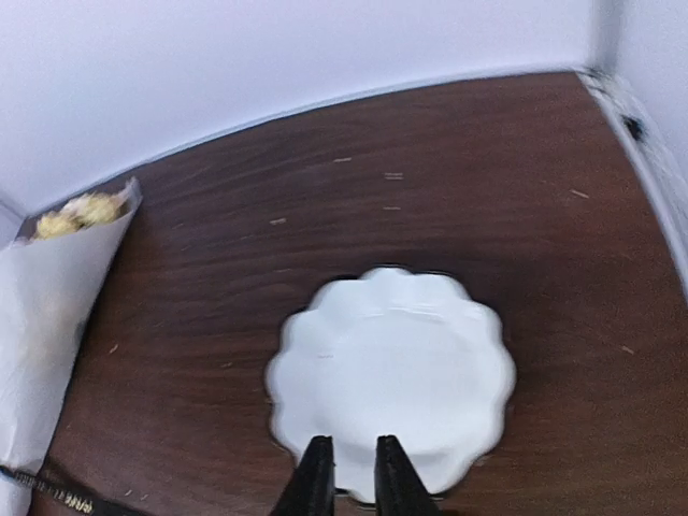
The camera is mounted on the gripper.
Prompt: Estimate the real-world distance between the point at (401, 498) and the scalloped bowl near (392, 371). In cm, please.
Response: ~16.5 cm

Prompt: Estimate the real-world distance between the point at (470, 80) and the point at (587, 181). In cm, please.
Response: ~17.8 cm

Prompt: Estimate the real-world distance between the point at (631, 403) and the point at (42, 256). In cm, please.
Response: ~51.9 cm

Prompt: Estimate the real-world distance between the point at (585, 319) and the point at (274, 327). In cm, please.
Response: ~22.6 cm

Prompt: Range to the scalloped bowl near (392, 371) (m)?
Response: ~0.223 m

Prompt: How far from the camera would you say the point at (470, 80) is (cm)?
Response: ~35.4 cm

